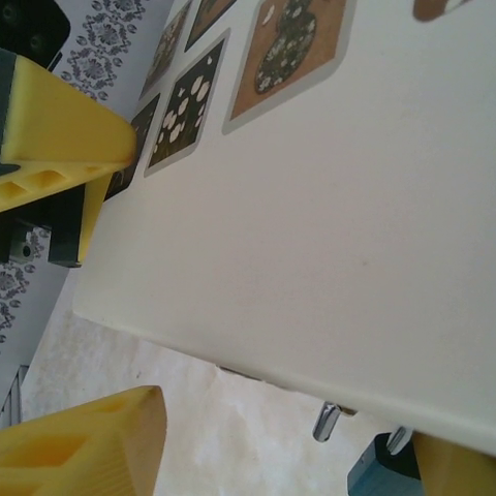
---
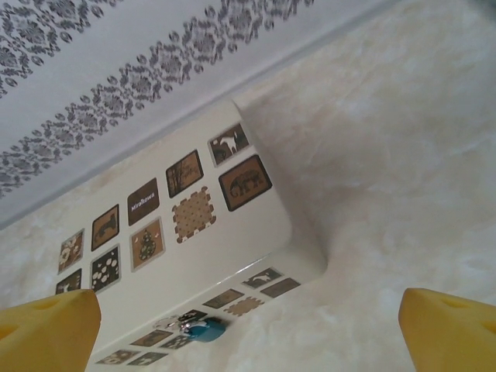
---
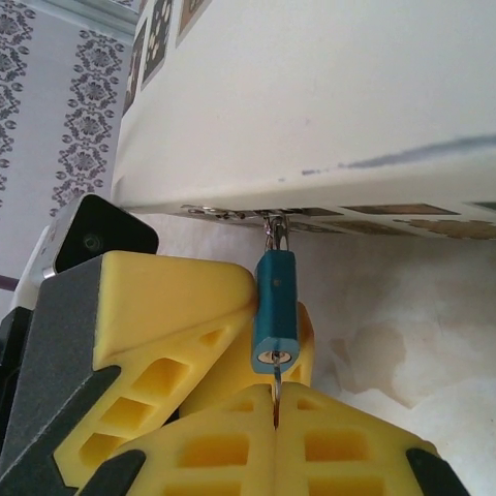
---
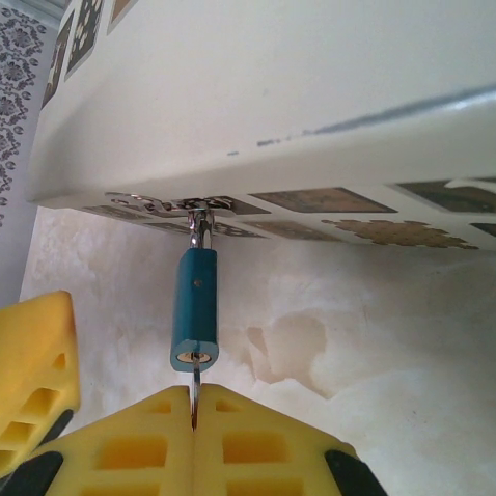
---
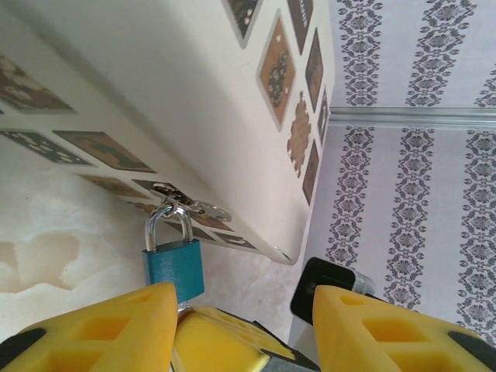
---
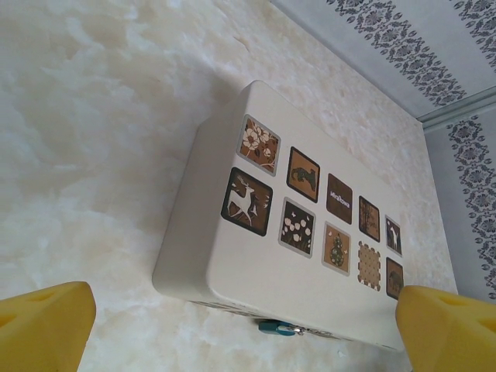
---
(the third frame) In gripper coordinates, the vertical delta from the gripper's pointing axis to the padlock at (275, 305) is 0.019 metres up.
